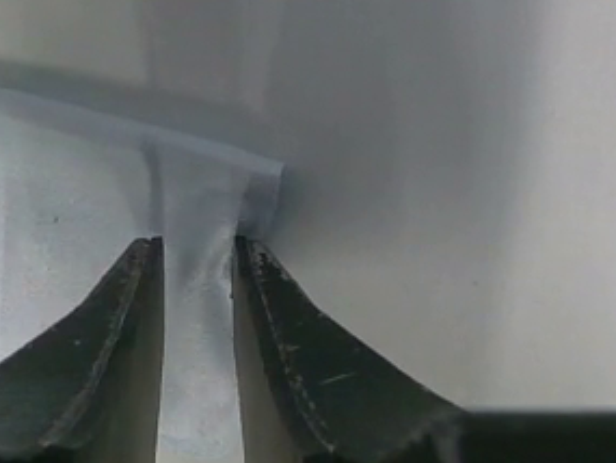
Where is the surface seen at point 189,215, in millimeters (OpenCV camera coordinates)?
(-22, -3, 152)

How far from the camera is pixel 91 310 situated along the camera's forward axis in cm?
10.7

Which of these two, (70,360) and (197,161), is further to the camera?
(197,161)

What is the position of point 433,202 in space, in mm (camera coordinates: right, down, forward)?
(20, -5, 140)

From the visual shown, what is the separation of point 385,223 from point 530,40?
0.04 m

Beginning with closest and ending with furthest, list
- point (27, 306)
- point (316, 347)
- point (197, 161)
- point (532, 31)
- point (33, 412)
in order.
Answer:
point (33, 412) → point (316, 347) → point (532, 31) → point (197, 161) → point (27, 306)

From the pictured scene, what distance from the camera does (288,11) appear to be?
0.435 ft

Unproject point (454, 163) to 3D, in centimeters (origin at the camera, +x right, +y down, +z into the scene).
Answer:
(2.2, -1.1, 13.6)

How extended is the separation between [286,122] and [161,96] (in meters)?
0.02

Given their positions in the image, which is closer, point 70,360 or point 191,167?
point 70,360

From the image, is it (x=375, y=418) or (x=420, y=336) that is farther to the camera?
(x=420, y=336)

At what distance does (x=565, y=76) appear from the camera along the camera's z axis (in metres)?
0.13

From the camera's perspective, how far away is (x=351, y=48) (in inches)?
5.23

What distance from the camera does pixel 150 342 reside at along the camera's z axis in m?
0.12

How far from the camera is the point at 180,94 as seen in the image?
14.3 cm

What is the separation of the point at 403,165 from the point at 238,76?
0.100 ft

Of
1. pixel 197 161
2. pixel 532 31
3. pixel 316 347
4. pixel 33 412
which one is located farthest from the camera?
pixel 197 161

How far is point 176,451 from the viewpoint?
178mm

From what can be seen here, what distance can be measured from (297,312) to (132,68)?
6.0 centimetres

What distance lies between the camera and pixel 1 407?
7.7cm

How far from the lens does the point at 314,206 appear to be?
0.15 m

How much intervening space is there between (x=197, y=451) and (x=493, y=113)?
9.2 cm
